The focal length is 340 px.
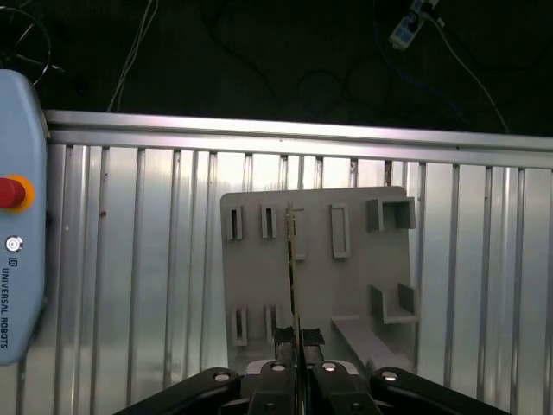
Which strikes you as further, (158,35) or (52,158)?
(158,35)

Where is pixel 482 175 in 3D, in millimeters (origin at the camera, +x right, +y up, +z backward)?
(240, 43, -394)

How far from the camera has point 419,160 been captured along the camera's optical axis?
0.39m

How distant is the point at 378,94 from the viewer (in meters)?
1.22

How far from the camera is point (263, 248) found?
1.232 ft

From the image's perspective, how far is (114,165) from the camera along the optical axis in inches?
14.96

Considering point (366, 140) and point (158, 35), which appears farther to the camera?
point (158, 35)

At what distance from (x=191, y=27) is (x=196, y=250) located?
3.601ft

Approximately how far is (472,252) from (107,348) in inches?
16.84

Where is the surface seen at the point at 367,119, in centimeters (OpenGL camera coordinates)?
(32.5, 32.8, -121.5)

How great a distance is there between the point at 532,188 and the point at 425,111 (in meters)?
0.93

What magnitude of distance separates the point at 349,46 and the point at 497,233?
102.8cm

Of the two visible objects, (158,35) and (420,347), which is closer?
(420,347)

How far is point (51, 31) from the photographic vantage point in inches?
46.95

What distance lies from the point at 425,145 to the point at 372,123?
87.0 centimetres

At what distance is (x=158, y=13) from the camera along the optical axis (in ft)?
3.95

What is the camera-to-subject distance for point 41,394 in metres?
0.37

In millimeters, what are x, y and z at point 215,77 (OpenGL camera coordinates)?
(-214, 473, -1200)

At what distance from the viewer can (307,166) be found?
0.39 metres

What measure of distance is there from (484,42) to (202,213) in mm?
1366

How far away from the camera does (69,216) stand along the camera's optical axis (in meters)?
0.38
